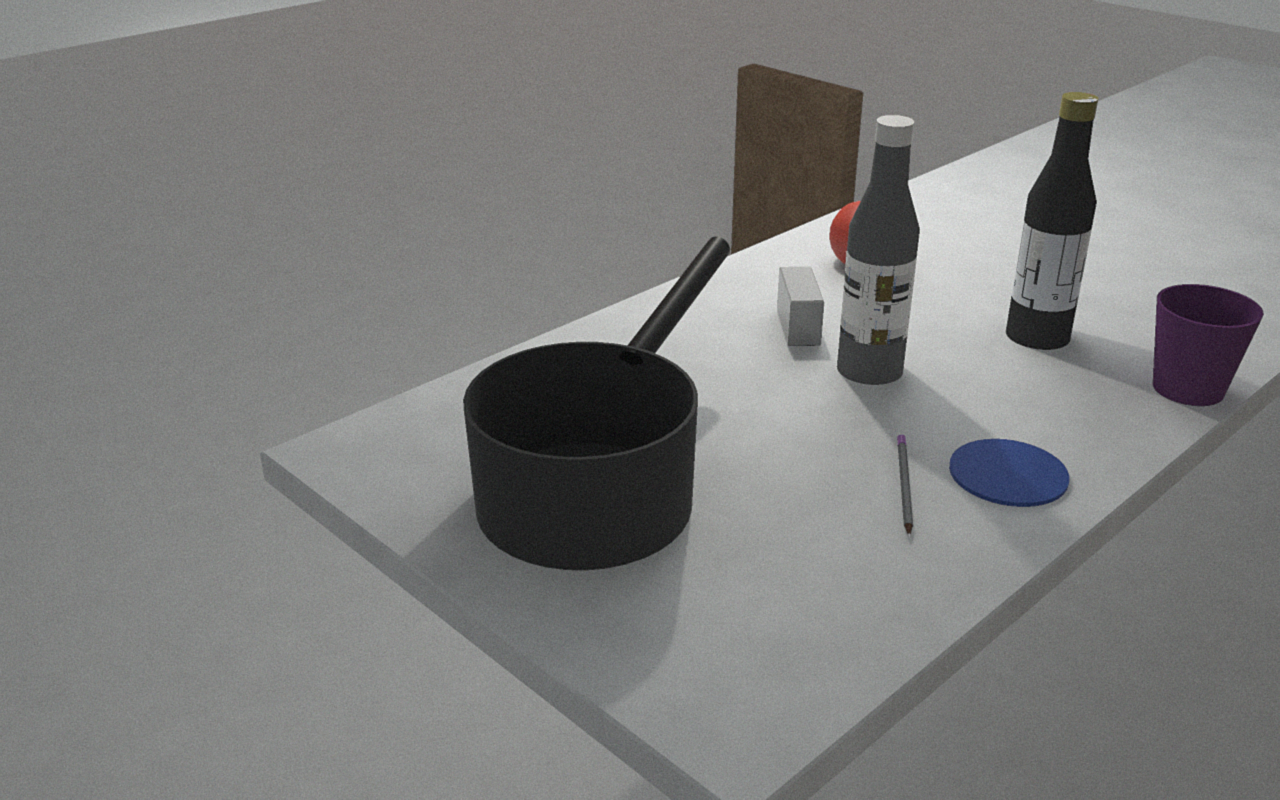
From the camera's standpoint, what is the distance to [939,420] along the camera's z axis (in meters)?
1.05

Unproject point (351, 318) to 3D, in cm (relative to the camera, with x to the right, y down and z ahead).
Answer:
(-63.5, -17.9, 273.1)

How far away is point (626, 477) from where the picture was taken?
0.84 m

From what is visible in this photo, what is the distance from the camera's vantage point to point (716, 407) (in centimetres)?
107.1

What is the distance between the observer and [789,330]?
1159 millimetres

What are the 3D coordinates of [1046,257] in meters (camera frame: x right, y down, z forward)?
(0.366, -0.128, 1.118)

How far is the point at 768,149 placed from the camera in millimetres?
2769

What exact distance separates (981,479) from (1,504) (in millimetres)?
1784

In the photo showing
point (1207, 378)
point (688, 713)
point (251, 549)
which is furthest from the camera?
point (251, 549)

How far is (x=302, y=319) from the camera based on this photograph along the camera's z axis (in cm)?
272.8

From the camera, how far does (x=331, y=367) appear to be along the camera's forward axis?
2.54 m

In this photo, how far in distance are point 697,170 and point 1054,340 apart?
2471mm

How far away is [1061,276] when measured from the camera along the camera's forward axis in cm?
112.3

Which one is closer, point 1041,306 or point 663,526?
point 663,526

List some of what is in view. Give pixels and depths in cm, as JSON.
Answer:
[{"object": "cup", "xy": [1198, 348], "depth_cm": 103.7}, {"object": "bottle", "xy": [1056, 234], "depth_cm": 110.5}]

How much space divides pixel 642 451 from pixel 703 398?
25.5 cm

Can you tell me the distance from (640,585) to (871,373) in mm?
348

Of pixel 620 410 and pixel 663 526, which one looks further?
pixel 620 410
